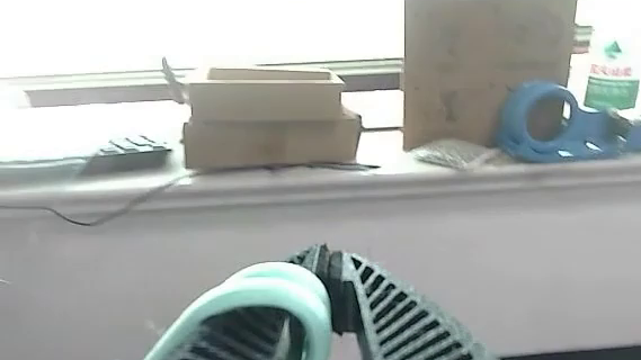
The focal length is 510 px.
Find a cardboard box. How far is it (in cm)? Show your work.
Pixel: (491, 34)
Edges: (404, 62), (568, 59)
Size in the image = √((568 - 404)² + (62 - 59)²) = 164 px
Physical size ≈ 18.3 cm
Depth = focal length × physical size / size in the image = 510 × 18.3 / 164 = 56.9 cm
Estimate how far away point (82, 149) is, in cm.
57.7
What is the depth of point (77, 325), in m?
0.579
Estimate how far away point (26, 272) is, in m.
0.551
